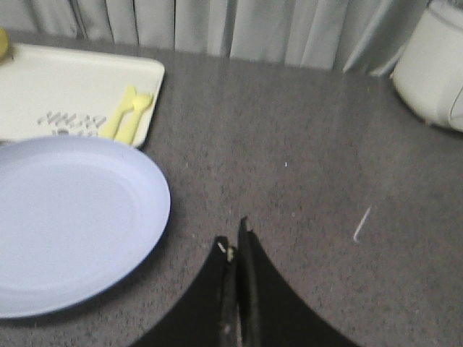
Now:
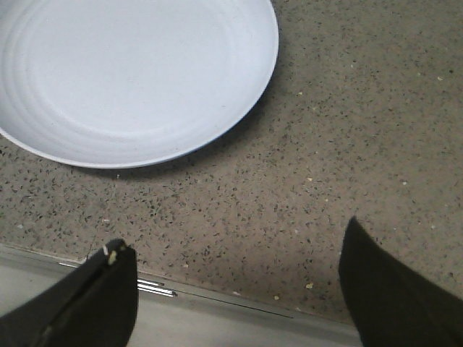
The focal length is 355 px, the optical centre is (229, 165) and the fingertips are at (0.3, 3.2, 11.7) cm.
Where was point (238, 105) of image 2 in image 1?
[141, 250]
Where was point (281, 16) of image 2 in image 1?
[176, 182]
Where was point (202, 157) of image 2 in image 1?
[113, 297]
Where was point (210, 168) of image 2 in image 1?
[120, 305]
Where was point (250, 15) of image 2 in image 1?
[150, 184]
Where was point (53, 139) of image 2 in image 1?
out of view
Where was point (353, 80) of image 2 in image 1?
[232, 221]
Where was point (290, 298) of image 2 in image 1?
out of view
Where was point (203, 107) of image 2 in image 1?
[113, 255]
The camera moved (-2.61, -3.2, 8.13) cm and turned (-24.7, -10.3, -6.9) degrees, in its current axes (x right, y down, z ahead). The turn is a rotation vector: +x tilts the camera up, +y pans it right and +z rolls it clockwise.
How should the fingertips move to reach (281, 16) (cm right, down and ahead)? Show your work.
Same point in image 1: (176, 182)
Lens distortion: small
Corrected for the turn = (176, 182) rotated by (24.7, 10.3, 6.9) degrees = (247, 19)
Disparity in x = 247 - 281 = -34 px
Pixels from centre = 247 - 229 = 18 px
Depth = (focal length × move right - pixels from centre × move ahead) / disparity = (355 × (-2.61) - 18 × 8.13) / (-34) = (-926.55 - 146.34) / (-34) = -1072.89 / (-34) = 31.6 cm
Right of the camera = (x - centre x) × depth / focal length = (281 - 229) × 31.6 / 355 = 4.6 cm
Down from the camera = (y - centre y) × depth / focal length = (16 - 165) × 31.6 / 355 = -13.3 cm
Offset = (right, down, depth) - fingertips = (4.6, -13.3, 31.6) - (0.3, 3.2, 11.7) = (4.3, -16.5, 19.9) cm
Between the fingers? no
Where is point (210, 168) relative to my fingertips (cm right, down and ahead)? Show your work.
Same point in image 1: (120, 305)
Lens distortion: small
Corrected for the turn = (120, 305) rotated by (24.7, 10.3, 6.9) degrees = (187, 134)
Disparity in y = 134 - 168 = -34 px
Pixels from centre = 134 - 165 = -31 px
Depth = (focal length × move down - pixels from centre × move ahead) / disparity = (355 × (-3.2) - (-31) × 8.13) / (-34) = (-1136 - (-252.03)) / (-34) = -883.97 / (-34) = 26.0 cm
Right of the camera = (x - centre x) × depth / focal length = (210 - 229) × 26.0 / 355 = -1.4 cm
Down from the camera = (y - centre y) × depth / focal length = (168 - 165) × 26.0 / 355 = 0.2 cm
Offset = (right, down, depth) - fingertips = (-1.4, 0.2, 26.0) - (0.3, 3.2, 11.7) = (-1.7, -3.0, 14.3) cm
Between the fingers? no
